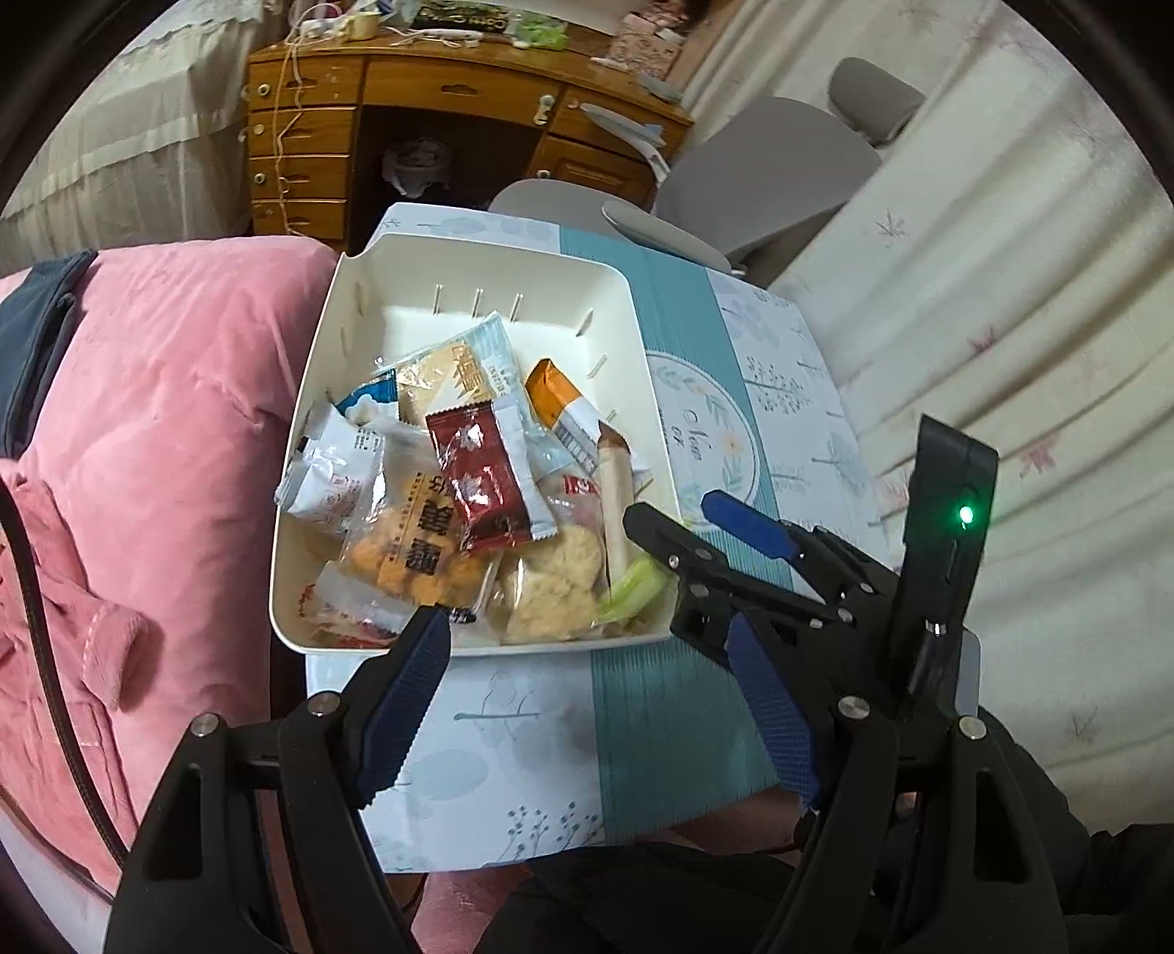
Input: Is the gripper opening of 3 inches too narrow to fit around the red snack packet?
A) No
B) Yes
Output: A
Input: In the camera's frame, what displacement brings the red snack packet at (478, 442) to where the bar wrapper at (556, 398) is? Give left/right, up/down and forward/back.
A) 1.4 inches to the left, 1.8 inches up, 4.1 inches forward
B) 1.4 inches to the left, 1.8 inches down, 4.1 inches forward
C) 1.4 inches to the right, 1.8 inches up, 4.1 inches forward
D) 1.4 inches to the right, 1.8 inches down, 4.1 inches forward
Output: C
